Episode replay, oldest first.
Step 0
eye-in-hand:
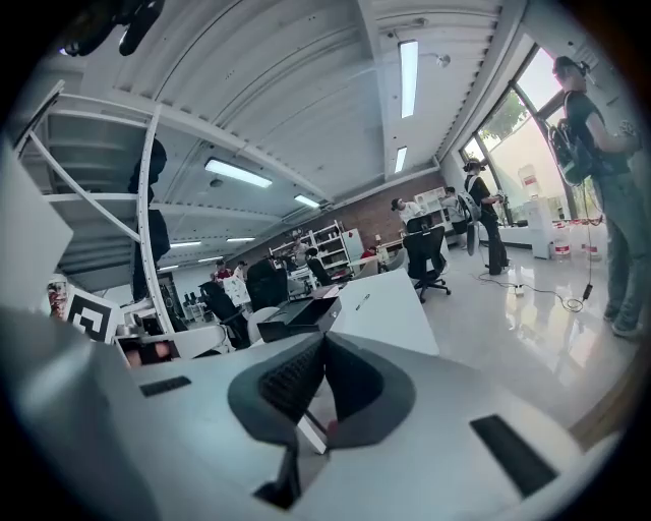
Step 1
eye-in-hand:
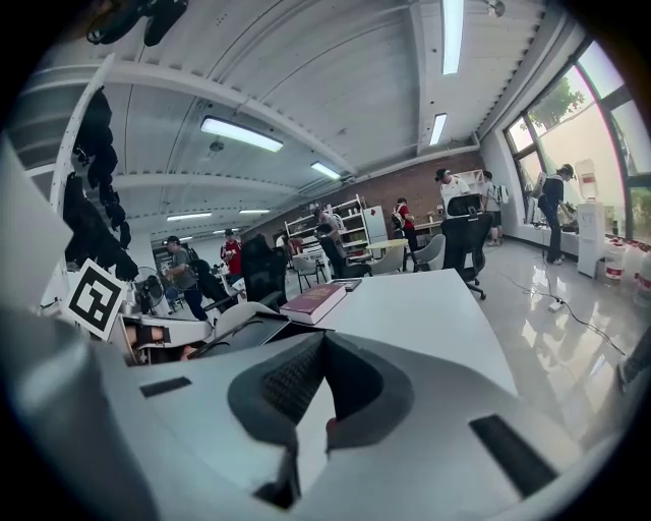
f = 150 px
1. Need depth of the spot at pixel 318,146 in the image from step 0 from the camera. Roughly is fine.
2.4 m
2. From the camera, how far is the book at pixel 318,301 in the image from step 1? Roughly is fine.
0.5 m
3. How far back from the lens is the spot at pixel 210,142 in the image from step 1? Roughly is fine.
1.7 m
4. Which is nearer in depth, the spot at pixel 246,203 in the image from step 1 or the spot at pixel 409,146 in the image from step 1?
the spot at pixel 409,146 in the image from step 1
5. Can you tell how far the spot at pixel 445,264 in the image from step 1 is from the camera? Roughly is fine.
1.3 m
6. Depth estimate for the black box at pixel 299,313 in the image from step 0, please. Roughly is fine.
0.6 m
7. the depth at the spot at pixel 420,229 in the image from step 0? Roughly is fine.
1.6 m
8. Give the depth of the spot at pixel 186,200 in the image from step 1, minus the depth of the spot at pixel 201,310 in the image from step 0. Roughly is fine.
-1.1 m
